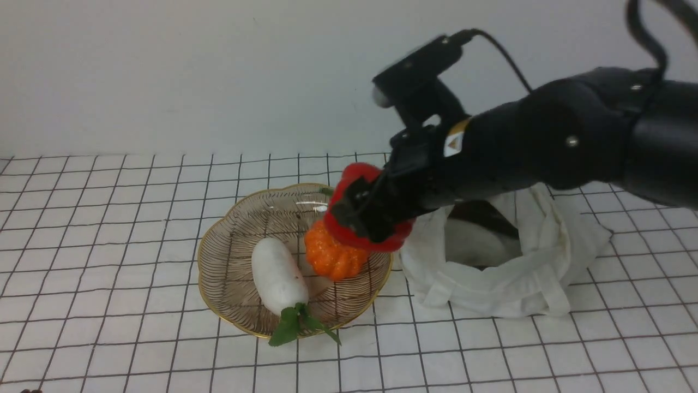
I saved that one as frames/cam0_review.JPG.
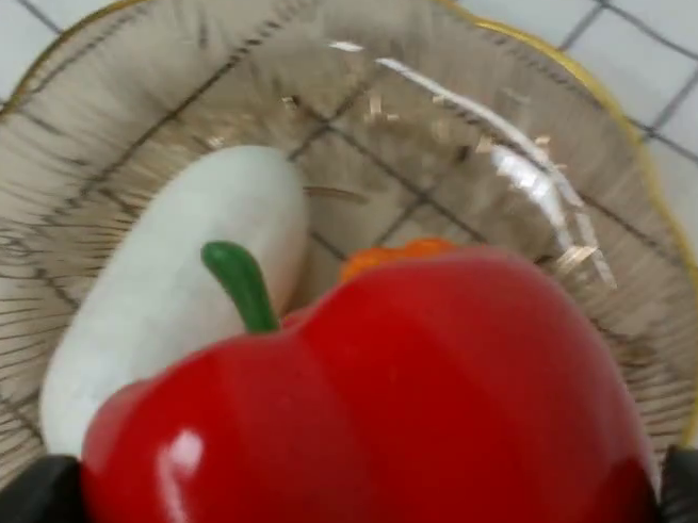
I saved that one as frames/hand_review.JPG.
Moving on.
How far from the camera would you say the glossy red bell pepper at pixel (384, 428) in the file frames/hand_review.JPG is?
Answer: roughly 3.9 in
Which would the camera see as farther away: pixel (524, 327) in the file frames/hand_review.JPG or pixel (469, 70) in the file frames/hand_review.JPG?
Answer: pixel (469, 70) in the file frames/hand_review.JPG
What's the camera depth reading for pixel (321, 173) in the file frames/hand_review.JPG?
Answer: roughly 12.6 in
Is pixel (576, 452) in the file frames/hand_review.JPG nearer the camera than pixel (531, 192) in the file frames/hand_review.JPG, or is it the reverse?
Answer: pixel (576, 452) in the file frames/hand_review.JPG
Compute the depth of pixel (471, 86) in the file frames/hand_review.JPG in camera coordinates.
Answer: roughly 12.8 in
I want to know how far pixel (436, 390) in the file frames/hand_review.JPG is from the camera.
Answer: roughly 3.9 in
